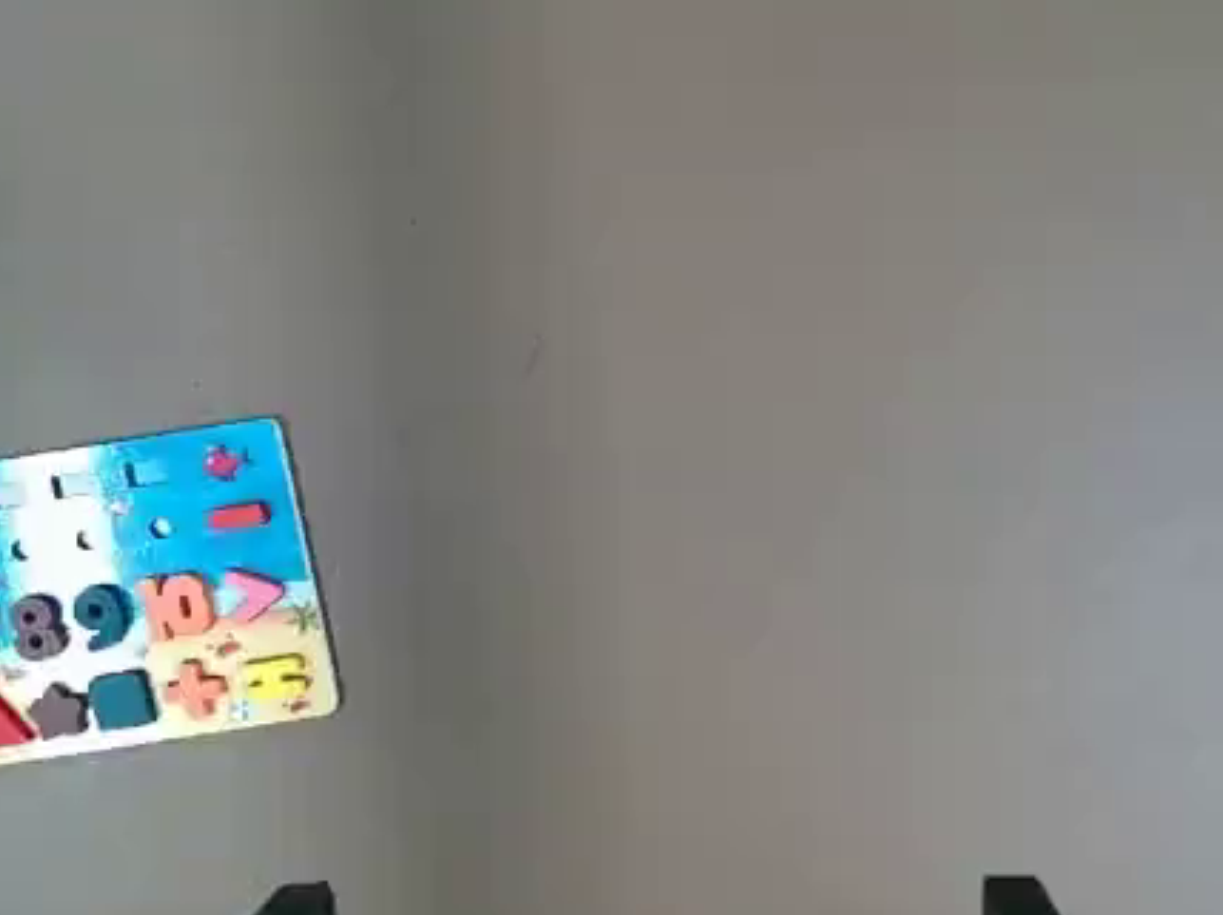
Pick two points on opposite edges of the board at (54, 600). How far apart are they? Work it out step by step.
Actual size ≈ 18.0 cm
Edges: (31, 454), (79, 755)
Size in the image = √((79 − 31)² + (755 − 454)²) = 305 px
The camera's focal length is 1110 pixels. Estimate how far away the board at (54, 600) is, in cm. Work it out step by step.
Depth = focal length × actual size ÷ size in the image = 1110 × 18.0 ÷ 305 = 65.5 cm
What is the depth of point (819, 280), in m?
0.623
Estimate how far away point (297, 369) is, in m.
0.627
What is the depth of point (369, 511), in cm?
63.8
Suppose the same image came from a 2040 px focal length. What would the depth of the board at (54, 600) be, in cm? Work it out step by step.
Depth = focal length × actual size ÷ size in the image = 2040 × 18.0 ÷ 305 = 120.4 cm
